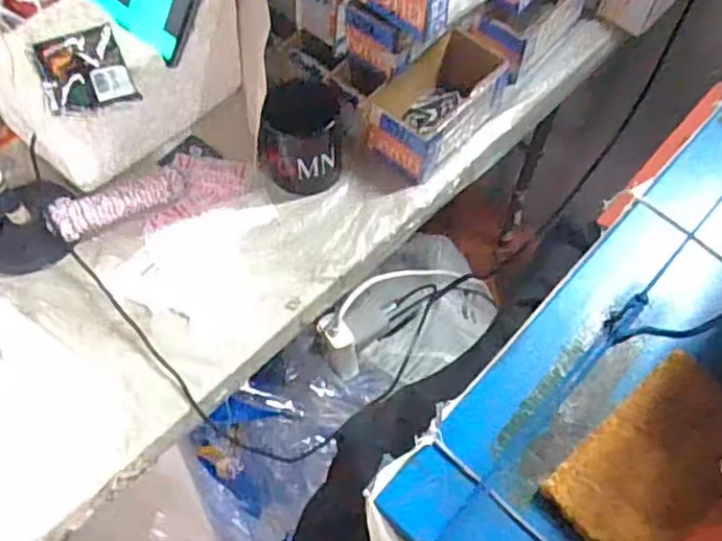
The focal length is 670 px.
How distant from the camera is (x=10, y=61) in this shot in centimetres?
66.6

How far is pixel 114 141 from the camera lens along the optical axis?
71.7 cm

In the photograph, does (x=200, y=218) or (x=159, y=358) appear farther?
(x=200, y=218)

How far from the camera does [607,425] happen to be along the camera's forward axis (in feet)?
1.350

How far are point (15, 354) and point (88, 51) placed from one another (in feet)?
1.006

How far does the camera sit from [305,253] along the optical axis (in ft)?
2.293

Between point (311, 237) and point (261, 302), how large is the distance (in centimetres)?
8.8

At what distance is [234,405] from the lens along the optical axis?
698 millimetres

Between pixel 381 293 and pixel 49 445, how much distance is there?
0.438 meters

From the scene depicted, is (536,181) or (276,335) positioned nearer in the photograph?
(276,335)

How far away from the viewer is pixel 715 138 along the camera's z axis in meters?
0.543

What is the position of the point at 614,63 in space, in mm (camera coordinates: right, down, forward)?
(498, -407, 1275)

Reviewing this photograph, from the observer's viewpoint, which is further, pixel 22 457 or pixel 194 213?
pixel 194 213

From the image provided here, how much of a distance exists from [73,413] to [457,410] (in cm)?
37.7

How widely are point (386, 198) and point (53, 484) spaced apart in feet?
1.377

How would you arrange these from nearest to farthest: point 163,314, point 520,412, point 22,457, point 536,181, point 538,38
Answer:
1. point 520,412
2. point 22,457
3. point 163,314
4. point 538,38
5. point 536,181

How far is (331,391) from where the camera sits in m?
0.789

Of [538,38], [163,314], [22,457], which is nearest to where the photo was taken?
[22,457]

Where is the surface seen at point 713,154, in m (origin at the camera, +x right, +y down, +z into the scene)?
(0.295, -0.098, 0.541)

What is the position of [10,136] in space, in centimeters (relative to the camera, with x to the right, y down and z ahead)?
(-39.2, -15.1, 77.4)

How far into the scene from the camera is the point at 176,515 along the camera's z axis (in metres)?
1.312

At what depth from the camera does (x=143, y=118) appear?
2.379ft

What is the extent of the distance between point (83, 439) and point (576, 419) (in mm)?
429
